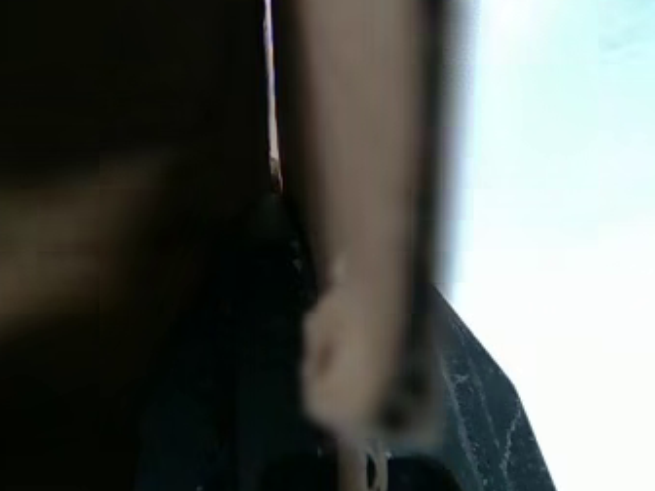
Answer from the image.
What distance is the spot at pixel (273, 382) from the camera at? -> I'd say 6.7 cm.
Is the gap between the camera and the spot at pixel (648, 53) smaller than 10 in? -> Yes.
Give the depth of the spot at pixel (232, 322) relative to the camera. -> It's 7.2 cm away.
